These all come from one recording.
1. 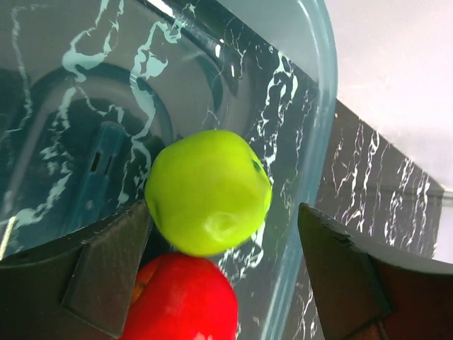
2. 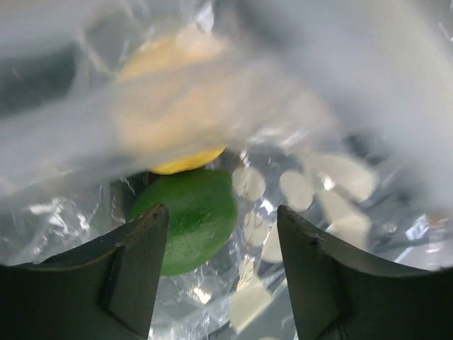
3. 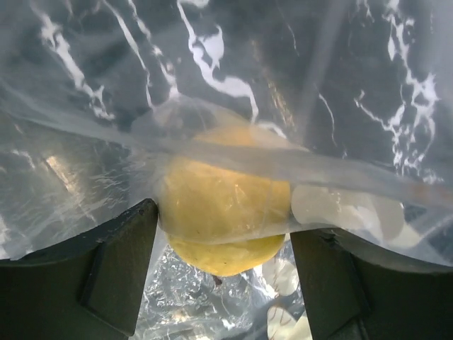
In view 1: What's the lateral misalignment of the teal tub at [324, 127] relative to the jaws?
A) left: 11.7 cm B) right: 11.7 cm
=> B
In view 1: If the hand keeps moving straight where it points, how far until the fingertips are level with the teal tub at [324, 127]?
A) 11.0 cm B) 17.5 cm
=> B
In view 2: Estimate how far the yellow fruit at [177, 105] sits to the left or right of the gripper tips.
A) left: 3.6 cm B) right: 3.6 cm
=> A
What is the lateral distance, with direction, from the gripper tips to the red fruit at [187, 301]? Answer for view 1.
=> Left: 2.0 cm
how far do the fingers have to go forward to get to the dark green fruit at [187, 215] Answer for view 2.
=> 1.3 cm
